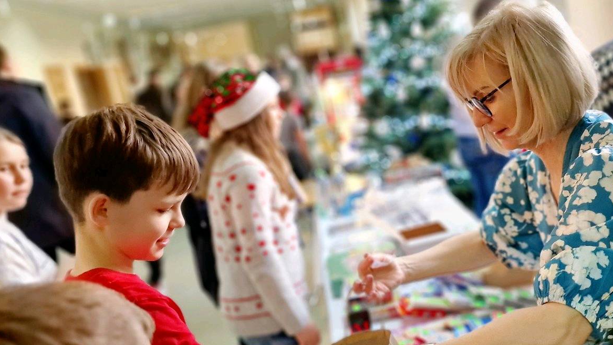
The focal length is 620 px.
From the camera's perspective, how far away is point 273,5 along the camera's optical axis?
17.8 metres

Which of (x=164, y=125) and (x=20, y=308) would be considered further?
(x=164, y=125)

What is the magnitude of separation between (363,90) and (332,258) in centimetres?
325

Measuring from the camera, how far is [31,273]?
2018mm

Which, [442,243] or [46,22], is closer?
[442,243]

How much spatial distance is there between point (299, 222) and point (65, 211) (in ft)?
11.3

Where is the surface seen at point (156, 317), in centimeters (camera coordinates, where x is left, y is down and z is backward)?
(22, 22, -94)

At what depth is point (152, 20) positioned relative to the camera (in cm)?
1773

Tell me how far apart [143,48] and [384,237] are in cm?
1983

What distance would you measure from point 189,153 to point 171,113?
7606 millimetres

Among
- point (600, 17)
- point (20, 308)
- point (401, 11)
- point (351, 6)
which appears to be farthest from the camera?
point (351, 6)

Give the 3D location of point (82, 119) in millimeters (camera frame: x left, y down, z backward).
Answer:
(345, -82, -982)

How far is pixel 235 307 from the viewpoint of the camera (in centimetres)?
206

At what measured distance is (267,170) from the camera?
6.64 feet

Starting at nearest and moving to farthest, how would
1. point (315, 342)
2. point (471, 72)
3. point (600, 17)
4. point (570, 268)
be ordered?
point (570, 268)
point (471, 72)
point (315, 342)
point (600, 17)

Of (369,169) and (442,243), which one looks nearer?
(442,243)

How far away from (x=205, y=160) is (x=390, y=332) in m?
1.46

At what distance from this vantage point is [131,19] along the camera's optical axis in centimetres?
1679

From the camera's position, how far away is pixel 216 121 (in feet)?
6.80

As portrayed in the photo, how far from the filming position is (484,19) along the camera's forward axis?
108cm

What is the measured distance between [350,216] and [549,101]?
254 cm

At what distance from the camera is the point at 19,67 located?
1023cm

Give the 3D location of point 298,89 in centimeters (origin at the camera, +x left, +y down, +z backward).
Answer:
(13, -148, -1107)
